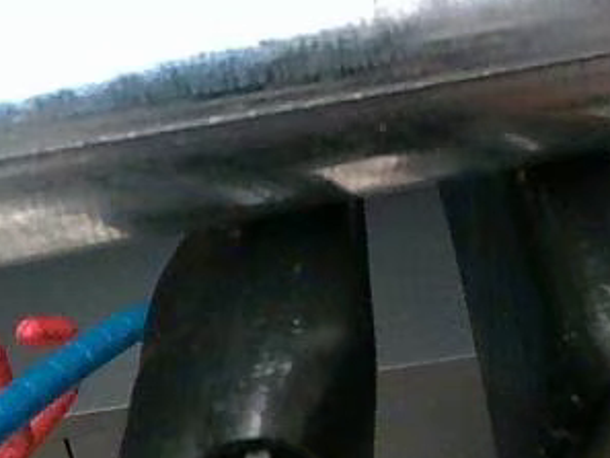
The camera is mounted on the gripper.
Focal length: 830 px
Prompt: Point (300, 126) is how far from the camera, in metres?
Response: 0.064

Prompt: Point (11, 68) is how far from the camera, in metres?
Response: 0.064

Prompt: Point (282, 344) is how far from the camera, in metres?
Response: 0.062

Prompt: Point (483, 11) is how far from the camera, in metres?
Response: 0.064

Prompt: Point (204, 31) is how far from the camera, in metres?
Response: 0.064

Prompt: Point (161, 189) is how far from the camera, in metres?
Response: 0.065

